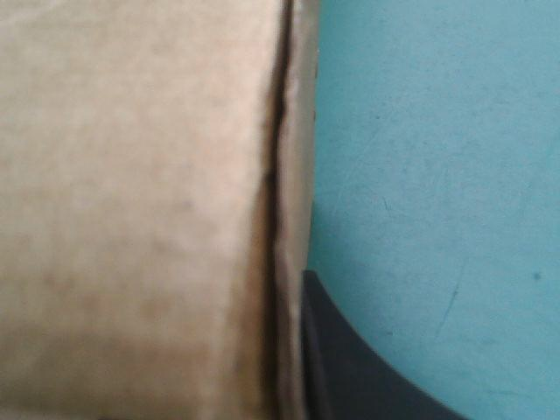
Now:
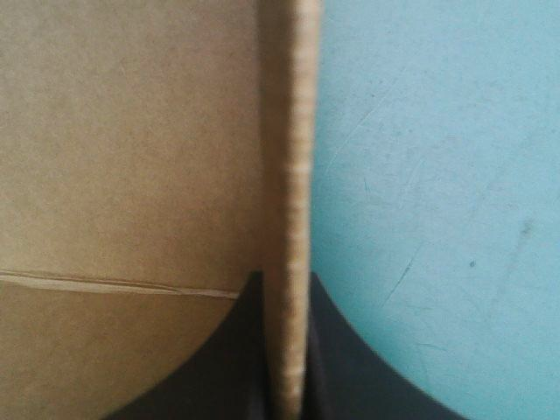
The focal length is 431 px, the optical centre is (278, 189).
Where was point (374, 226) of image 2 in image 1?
[404, 247]
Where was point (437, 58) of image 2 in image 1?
[438, 74]
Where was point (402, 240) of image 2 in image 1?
[441, 259]
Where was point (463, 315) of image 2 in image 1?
[543, 346]
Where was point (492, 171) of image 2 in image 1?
[529, 168]
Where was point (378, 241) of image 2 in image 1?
[412, 263]
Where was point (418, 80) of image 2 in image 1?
[423, 97]
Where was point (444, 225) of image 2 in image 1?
[488, 235]
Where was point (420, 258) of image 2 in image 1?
[468, 278]
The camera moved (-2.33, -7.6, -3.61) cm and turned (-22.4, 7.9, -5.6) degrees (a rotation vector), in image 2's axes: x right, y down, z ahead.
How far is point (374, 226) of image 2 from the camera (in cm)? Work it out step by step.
Same point in image 1: (404, 247)
Lens distortion: small
Corrected for the turn = (404, 247) rotated by (22.4, -7.9, 5.6) degrees = (345, 86)
Shift in y = 86 − 226 = -140 px
Pixels from centre = 86 − 189 = -103 px
Depth = (focal length × move down − pixels from centre × move ahead) ÷ shift = (431 × (-7.6) − (-103) × (-3.61)) ÷ (-140) = (-3275.6 − 371.83) ÷ (-140) = -3647.43 ÷ (-140) = 26.1 cm
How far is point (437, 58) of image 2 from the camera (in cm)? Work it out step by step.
Same point in image 1: (438, 74)
Lens distortion: small
Corrected for the turn = (438, 74) rotated by (22.4, -7.9, 5.6) degrees = (418, -110)
Shift in y = -110 − 58 = -168 px
Pixels from centre = -110 − 189 = -299 px
Depth = (focal length × move down − pixels from centre × move ahead) ÷ shift = (431 × (-7.6) − (-299) × (-3.61)) ÷ (-168) = (-3275.6 − 1079.39) ÷ (-168) = -4354.99 ÷ (-168) = 25.9 cm
